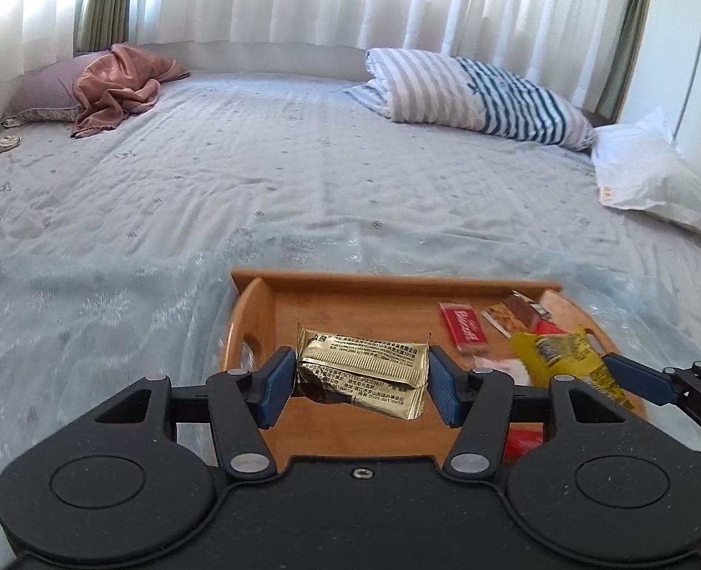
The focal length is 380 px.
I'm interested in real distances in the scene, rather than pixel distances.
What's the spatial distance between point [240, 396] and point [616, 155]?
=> 134.3 cm
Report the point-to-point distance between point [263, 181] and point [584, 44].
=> 166.5 cm
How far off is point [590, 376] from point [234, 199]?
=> 45.4 cm
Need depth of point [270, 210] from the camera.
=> 46.6 cm
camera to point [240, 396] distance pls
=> 8.9 cm
